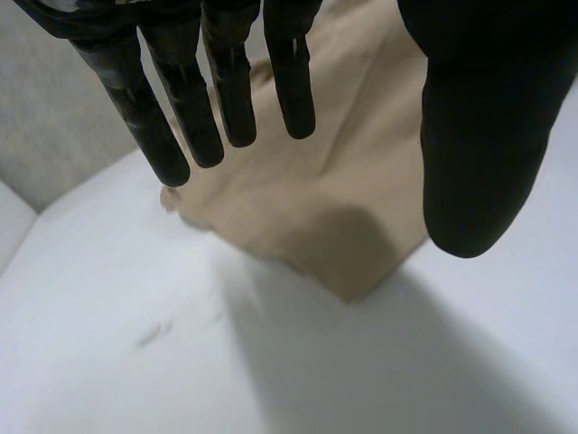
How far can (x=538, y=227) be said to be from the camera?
6.17 inches

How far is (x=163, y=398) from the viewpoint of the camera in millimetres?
180

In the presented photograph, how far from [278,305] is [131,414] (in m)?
0.094

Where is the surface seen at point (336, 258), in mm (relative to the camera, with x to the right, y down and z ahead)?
(26, 22, 201)

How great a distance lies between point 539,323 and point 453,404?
44mm

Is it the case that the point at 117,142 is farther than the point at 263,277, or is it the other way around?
the point at 117,142

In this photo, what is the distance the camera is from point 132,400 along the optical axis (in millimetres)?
188

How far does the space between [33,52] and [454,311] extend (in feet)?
2.457

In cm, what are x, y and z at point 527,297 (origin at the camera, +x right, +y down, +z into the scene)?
(9.2, 3.0, 13.6)

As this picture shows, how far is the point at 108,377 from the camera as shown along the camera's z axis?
212 millimetres

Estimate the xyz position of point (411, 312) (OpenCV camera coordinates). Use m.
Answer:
(0.053, 0.040, 0.154)

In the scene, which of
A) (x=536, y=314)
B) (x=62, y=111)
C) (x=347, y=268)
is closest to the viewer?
(x=536, y=314)

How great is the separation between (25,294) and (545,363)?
0.460 m

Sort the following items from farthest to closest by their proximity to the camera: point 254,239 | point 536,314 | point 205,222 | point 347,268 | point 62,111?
point 62,111, point 205,222, point 254,239, point 347,268, point 536,314

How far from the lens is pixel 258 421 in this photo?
0.146 m

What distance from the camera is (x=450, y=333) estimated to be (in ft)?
0.455

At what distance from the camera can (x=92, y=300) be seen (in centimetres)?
29.8

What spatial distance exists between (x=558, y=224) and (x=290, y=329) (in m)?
0.131

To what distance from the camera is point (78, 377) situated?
22.6 centimetres

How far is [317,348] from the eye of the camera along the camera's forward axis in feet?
0.529

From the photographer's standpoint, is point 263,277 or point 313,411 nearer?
point 313,411

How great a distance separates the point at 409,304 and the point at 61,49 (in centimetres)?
71.6

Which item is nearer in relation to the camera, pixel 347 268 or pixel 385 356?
pixel 385 356
